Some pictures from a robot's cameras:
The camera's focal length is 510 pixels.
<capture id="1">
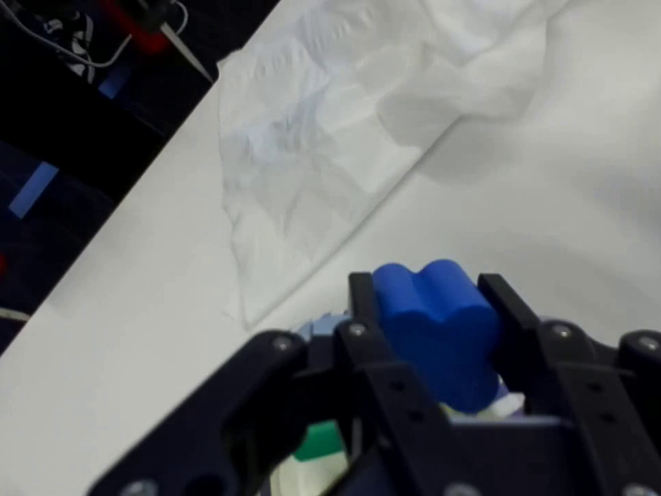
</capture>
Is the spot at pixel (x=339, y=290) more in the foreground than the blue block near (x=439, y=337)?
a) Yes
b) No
b) No
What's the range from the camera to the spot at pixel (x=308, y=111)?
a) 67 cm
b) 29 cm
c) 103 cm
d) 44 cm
b) 29 cm
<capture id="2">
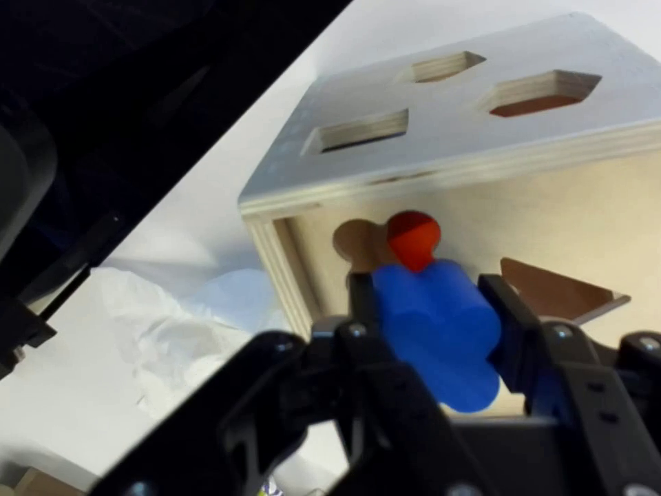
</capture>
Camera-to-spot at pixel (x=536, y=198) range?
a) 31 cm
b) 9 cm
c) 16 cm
c) 16 cm
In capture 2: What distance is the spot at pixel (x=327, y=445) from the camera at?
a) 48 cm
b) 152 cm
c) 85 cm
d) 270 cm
a) 48 cm
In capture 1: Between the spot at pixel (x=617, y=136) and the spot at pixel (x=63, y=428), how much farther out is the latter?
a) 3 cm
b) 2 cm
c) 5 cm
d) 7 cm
c) 5 cm
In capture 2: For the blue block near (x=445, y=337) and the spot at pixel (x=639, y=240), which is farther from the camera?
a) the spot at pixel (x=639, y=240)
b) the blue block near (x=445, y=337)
a) the spot at pixel (x=639, y=240)
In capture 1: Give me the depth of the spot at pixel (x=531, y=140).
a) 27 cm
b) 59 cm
a) 27 cm
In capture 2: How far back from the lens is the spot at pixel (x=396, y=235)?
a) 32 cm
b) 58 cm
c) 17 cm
c) 17 cm
